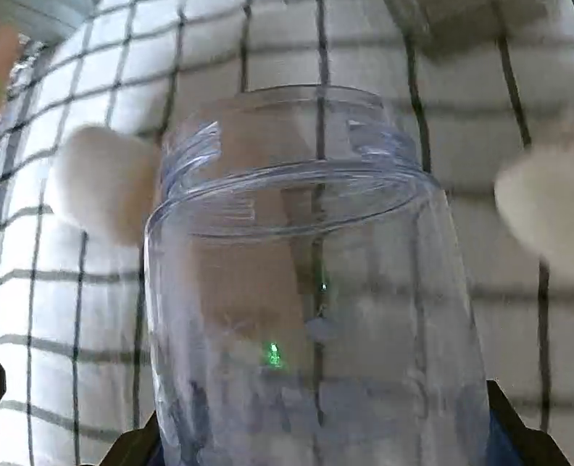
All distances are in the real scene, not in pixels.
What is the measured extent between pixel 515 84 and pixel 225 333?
0.23 m

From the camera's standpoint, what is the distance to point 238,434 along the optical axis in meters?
0.07

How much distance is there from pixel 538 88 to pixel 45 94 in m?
0.42

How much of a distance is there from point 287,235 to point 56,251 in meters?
0.30

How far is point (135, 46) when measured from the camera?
0.35 meters

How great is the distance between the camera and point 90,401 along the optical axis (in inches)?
10.45

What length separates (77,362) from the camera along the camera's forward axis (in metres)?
0.28

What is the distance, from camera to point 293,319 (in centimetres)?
6.8

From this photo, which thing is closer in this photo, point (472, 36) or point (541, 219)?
point (541, 219)

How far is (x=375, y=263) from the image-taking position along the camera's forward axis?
7.1 centimetres

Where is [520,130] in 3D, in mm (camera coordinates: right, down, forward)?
(125, -58, 214)

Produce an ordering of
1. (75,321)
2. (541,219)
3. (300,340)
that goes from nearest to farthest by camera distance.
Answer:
(300,340) → (541,219) → (75,321)

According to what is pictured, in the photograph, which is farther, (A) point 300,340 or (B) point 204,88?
(B) point 204,88

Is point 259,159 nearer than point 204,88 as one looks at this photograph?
Yes

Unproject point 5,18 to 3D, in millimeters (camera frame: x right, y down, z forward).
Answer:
(-284, -217, 344)

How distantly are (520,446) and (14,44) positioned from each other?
64.6 cm

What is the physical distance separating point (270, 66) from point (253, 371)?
0.26 meters

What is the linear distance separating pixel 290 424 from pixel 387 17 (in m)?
0.27

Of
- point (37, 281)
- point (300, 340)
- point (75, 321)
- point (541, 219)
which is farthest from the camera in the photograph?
point (37, 281)

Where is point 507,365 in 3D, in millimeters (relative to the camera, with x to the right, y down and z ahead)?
(103, 62, 185)

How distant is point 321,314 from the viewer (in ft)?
0.22

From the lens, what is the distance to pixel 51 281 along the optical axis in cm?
30.7

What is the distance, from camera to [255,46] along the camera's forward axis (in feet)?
0.97
